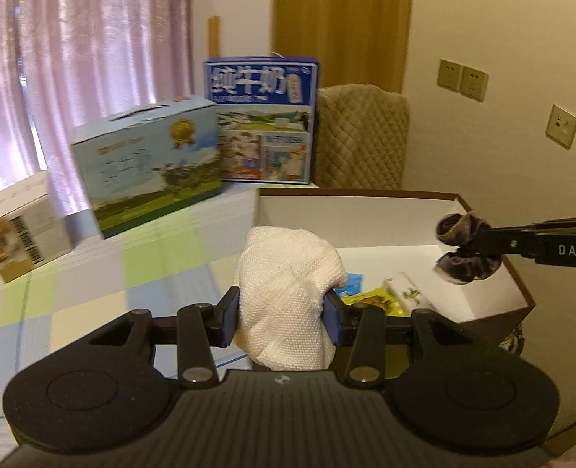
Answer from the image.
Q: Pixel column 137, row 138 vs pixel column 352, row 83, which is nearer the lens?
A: pixel column 137, row 138
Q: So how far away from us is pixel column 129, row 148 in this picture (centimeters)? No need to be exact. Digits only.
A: 42
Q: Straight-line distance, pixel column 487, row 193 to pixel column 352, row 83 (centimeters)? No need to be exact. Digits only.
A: 52
